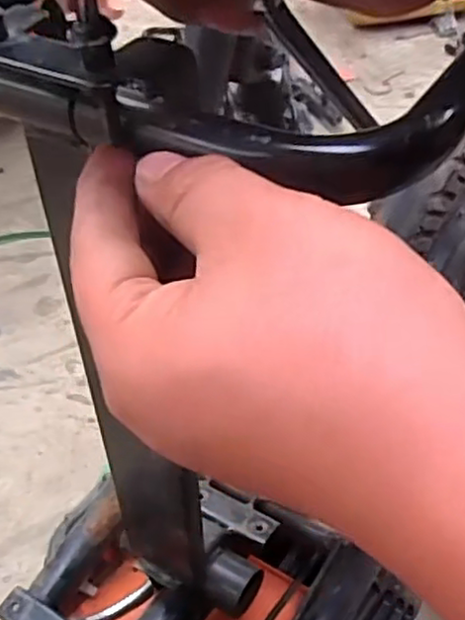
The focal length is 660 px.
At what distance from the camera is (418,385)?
0.12m

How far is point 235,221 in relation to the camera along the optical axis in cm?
15.6

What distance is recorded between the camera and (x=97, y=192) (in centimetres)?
20.0

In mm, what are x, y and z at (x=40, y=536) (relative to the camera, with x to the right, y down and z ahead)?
(-243, 288, 793)

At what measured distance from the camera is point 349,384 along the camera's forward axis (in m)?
0.13

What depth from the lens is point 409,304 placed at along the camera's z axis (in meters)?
0.14

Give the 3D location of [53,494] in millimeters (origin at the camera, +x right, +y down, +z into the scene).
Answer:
(-234, 246, 835)

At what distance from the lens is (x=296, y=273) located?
14.1cm

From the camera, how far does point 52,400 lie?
3.162ft

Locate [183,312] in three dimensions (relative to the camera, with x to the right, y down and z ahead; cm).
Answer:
(-1.1, 0.2, 15.0)

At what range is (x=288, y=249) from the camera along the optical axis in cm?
14.6

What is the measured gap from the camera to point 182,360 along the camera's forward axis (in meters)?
0.14
